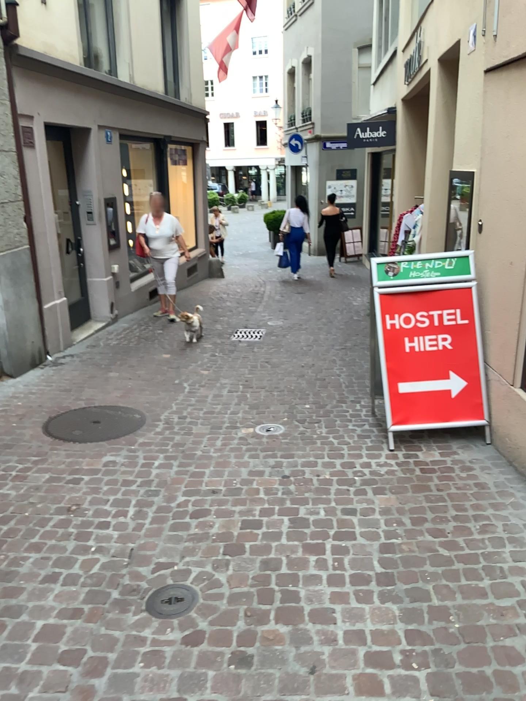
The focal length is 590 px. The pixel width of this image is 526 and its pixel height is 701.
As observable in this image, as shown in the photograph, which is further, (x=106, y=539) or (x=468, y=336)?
(x=468, y=336)

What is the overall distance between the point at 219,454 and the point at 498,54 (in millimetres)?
2824

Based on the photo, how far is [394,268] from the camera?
374 centimetres

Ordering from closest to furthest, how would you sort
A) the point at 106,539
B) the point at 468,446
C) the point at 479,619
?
the point at 479,619
the point at 106,539
the point at 468,446

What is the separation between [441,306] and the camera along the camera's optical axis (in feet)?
12.1

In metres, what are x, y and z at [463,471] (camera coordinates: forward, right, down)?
(3.26, 1.12, 0.71)

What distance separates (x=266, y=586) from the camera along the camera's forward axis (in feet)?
7.79

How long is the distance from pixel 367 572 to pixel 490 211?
233 cm

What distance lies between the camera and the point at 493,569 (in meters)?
2.34

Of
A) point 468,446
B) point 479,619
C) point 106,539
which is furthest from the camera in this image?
point 468,446

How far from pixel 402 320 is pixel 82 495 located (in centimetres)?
217

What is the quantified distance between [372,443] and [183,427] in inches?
52.2

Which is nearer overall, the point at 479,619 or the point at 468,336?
the point at 479,619

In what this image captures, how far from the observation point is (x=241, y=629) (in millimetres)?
2141

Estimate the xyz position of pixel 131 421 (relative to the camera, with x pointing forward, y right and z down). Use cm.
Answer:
(425, -95, 57)

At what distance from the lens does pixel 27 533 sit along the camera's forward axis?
9.23 ft

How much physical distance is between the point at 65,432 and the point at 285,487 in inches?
67.4

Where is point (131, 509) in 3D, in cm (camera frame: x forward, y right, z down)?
(303, -67, 86)

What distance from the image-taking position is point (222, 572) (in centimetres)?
248

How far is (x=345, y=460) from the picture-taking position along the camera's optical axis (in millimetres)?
3512

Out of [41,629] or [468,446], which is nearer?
[41,629]

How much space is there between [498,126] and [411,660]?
9.47 ft

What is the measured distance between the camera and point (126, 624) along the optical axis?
220 centimetres
